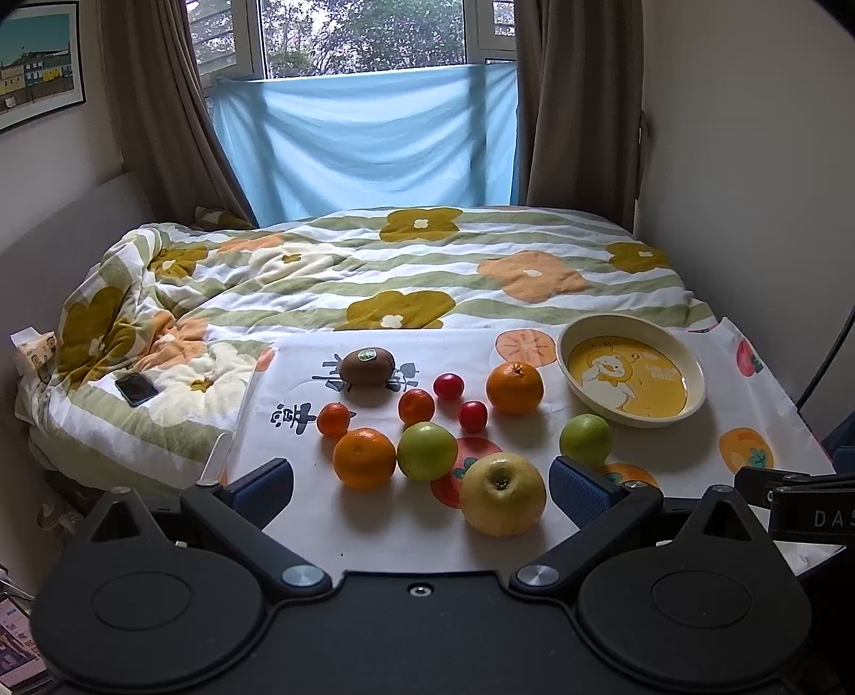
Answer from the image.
The maximum extent of the kiwi is roughly 6 centimeters.
Relative to the camera, the kiwi sits at a depth of 46 centimeters.
Of the flowered quilt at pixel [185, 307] and the yellow apple, the more distant from the viewpoint is the flowered quilt.
A gripper closing on the kiwi needs an opening of about 4 centimeters.
